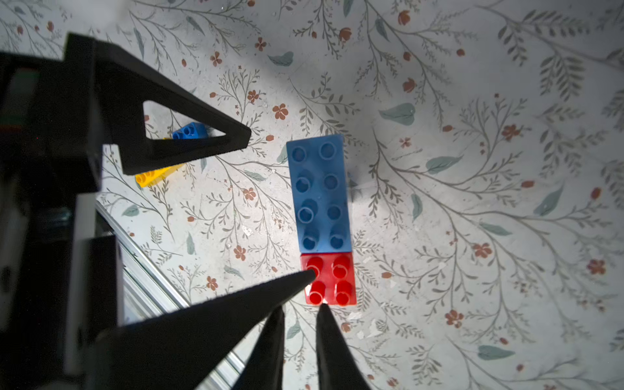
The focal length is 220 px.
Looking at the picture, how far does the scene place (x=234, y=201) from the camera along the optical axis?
269 millimetres

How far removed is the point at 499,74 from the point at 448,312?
0.728 feet

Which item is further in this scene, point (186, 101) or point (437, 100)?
point (437, 100)

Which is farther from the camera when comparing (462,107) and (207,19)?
(207,19)

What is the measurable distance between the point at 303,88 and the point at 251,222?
155 mm

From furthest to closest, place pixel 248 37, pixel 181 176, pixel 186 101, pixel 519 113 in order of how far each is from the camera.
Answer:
pixel 181 176 → pixel 248 37 → pixel 519 113 → pixel 186 101

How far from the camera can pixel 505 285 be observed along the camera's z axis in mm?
217

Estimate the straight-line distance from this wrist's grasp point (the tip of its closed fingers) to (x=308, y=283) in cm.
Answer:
1.2

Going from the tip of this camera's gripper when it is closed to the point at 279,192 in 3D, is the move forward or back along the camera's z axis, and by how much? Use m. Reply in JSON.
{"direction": "forward", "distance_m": 0.160}

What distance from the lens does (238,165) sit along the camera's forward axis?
261 millimetres

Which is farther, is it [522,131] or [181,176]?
[181,176]

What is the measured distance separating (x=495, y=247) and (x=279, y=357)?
0.243m

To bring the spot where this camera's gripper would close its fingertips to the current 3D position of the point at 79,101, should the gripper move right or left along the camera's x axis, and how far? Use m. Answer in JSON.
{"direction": "left", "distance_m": 0.073}

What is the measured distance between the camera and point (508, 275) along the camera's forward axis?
0.707 ft

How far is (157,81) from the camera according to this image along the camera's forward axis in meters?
0.099

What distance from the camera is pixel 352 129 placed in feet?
0.742

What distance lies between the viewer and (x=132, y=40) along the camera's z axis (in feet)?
0.869

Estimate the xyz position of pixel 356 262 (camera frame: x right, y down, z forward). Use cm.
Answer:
(6.1, 7.5, 24.8)

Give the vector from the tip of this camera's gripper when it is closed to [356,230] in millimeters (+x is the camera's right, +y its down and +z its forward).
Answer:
(59, -10, 147)

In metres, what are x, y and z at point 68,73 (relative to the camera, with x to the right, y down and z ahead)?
(-0.080, -0.037, 0.074)

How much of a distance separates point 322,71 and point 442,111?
12.1cm

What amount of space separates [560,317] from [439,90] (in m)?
0.236

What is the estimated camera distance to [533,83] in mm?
188

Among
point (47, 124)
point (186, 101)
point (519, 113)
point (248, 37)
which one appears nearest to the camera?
point (47, 124)

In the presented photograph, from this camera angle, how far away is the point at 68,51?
3.10 inches

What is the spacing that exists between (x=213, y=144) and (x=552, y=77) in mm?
280

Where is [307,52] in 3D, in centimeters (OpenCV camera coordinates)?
(0.5, -13.2, 22.4)
